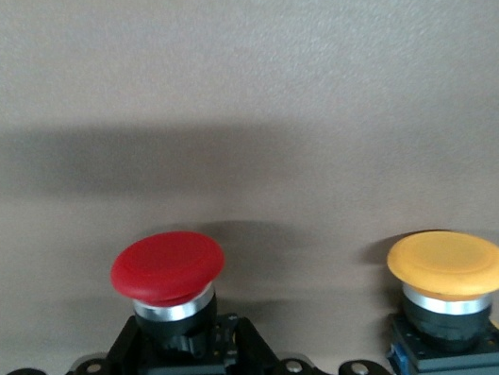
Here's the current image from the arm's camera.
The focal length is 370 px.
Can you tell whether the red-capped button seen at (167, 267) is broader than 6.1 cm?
no

